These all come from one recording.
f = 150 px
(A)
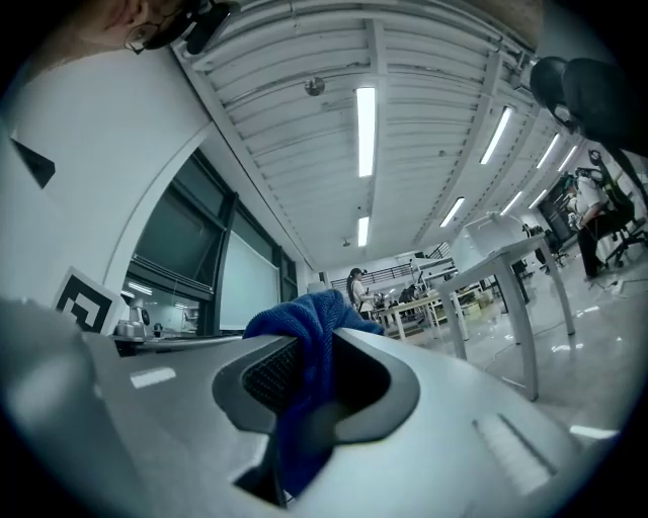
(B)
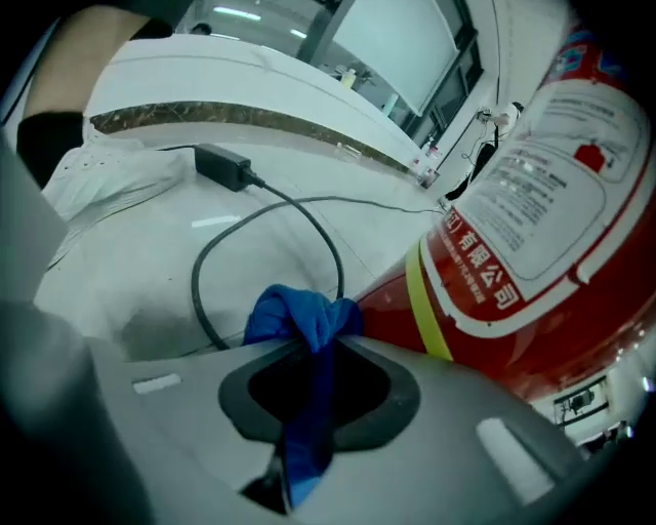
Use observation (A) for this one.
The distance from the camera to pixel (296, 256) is 4.0 meters.
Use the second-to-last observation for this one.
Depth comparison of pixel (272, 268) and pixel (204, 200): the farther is pixel (272, 268).
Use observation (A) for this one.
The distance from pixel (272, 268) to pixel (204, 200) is 1.8 meters.
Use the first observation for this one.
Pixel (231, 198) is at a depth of 1.9 meters.
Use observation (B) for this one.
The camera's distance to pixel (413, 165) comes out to 1.7 meters.
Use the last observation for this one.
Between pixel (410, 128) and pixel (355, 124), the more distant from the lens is pixel (410, 128).
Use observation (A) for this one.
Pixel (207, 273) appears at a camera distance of 1.4 meters.
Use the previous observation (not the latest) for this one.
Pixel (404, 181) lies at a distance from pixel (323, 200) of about 1.6 meters.
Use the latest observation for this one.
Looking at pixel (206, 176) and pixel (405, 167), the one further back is pixel (405, 167).
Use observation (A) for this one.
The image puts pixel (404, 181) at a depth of 2.6 meters.
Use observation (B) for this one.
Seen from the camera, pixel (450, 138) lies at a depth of 1.7 meters.
